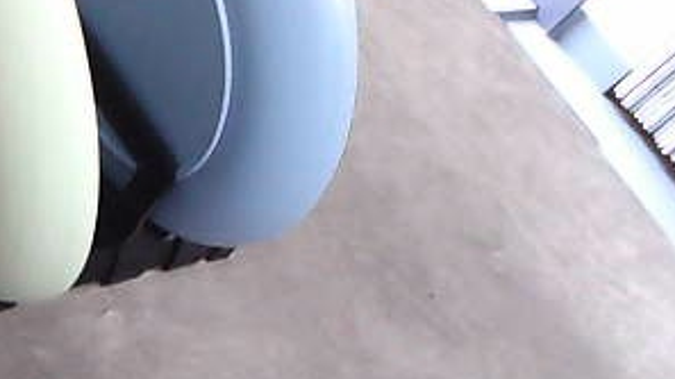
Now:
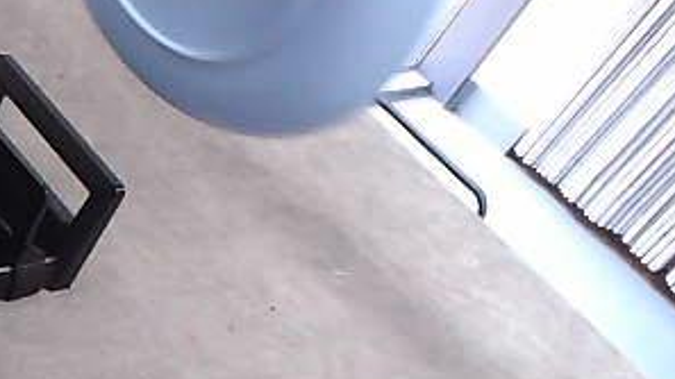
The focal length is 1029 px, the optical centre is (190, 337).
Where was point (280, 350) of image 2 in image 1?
[438, 346]
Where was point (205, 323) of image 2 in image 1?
[364, 308]
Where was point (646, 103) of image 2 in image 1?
out of view
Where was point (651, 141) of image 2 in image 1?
out of view
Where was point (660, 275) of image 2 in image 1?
out of view
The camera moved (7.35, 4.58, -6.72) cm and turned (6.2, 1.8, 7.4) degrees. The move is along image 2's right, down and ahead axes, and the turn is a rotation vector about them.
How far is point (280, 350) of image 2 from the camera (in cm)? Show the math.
Match in image 1: (438, 346)
Lens distortion: small
Without the rotation = (438, 346) rotated by (-6.2, -1.8, -7.4) degrees = (412, 427)
Shift in x = 412 − 280 = 132 px
Pixels from centre = 412 − 190 = 222 px
Depth = (focal length × move right − pixels from centre × move ahead) / shift = (1029 × 7.35 − 222 × (-6.72)) / 132 = (7563.15 − (-1491.84)) / 132 = 9054.99 / 132 = 68.6 cm
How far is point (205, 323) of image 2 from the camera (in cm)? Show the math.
Match in image 1: (364, 308)
Lens distortion: small
Without the rotation = (364, 308) rotated by (-6.2, -1.8, -7.4) degrees = (333, 399)
Shift in x = 333 − 205 = 128 px
Pixels from centre = 333 − 190 = 143 px
Depth = (focal length × move right − pixels from centre × move ahead) / shift = (1029 × 7.35 − 143 × (-6.72)) / 128 = (7563.15 − (-960.96)) / 128 = 8524.11 / 128 = 66.6 cm
